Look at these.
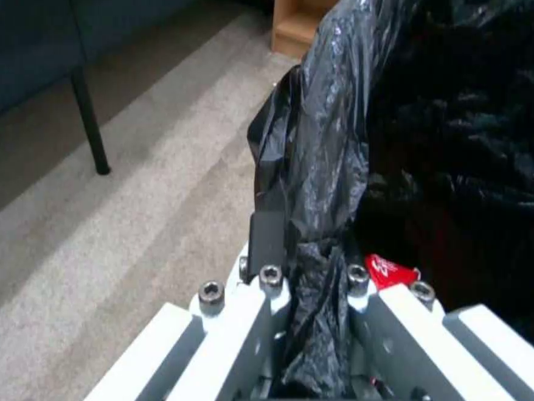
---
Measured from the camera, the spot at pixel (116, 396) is 6.0 centimeters away.
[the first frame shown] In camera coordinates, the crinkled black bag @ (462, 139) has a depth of 18.8 centimeters.
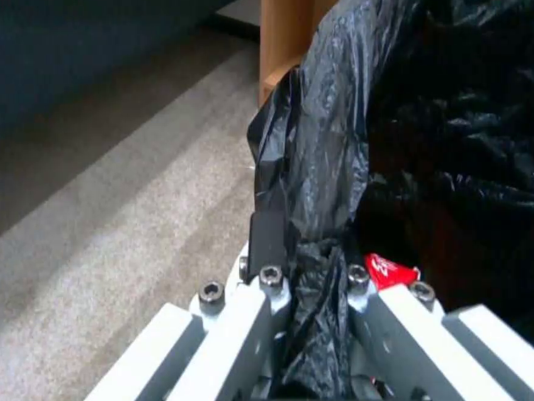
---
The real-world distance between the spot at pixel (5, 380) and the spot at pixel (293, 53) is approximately 81.1 centimeters.
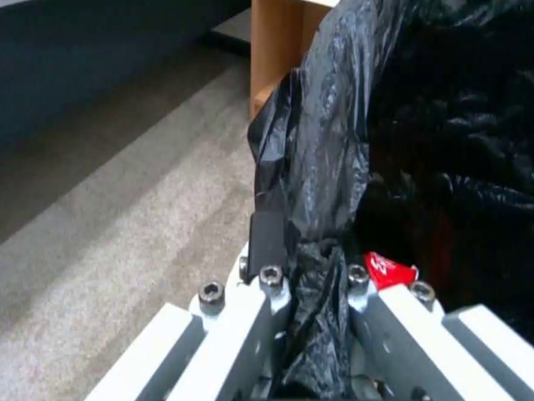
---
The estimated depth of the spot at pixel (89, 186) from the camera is 67.2 centimeters.
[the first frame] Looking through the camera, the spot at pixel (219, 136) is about 76.7 centimeters away.
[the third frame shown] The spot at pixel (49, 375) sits 42.6 centimeters from the camera.
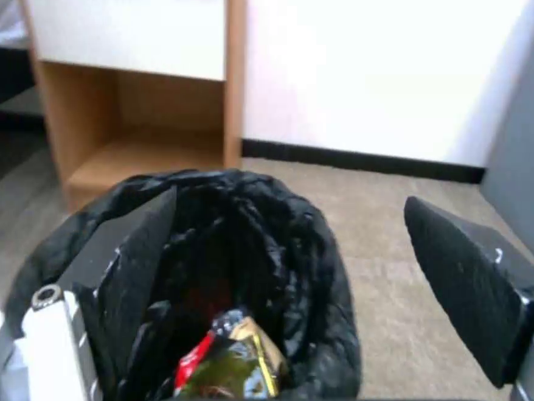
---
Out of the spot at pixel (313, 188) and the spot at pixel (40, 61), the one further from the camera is the spot at pixel (313, 188).
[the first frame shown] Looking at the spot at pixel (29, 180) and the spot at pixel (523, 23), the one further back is the spot at pixel (29, 180).
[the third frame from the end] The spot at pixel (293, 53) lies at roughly 86.3 centimeters from the camera.
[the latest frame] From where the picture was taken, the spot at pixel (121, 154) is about 77.6 centimeters away.
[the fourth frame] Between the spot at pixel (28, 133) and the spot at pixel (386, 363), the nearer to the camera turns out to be the spot at pixel (386, 363).
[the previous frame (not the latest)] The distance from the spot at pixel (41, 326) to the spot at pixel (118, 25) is 40.0 centimeters.
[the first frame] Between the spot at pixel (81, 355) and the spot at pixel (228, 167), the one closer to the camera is the spot at pixel (81, 355).
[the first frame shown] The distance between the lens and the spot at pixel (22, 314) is 45.0 centimeters.
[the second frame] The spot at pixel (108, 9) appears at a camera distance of 48.0 centimeters.
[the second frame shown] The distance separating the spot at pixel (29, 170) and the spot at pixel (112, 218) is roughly 24.5 centimeters.
